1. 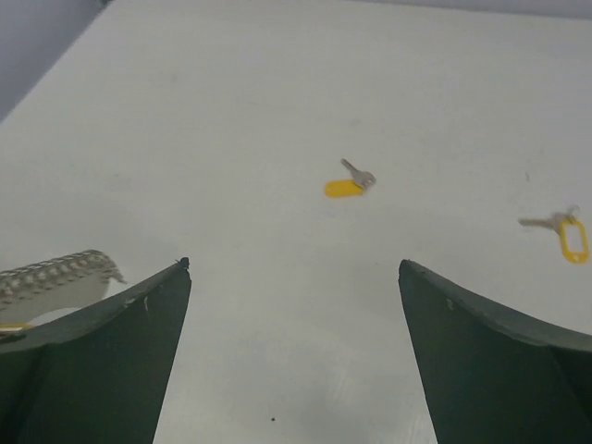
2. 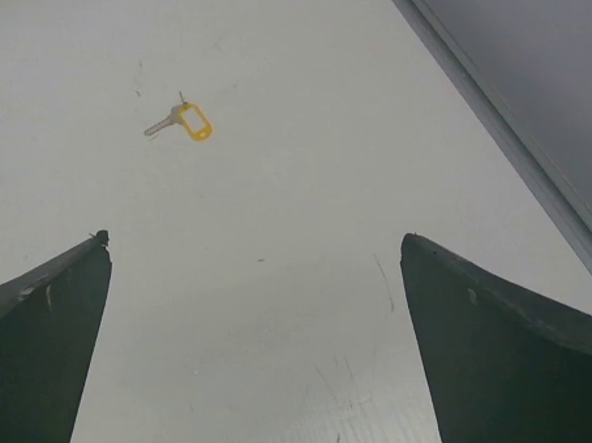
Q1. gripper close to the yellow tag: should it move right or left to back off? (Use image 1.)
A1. left

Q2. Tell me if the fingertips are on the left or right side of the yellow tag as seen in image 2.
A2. right

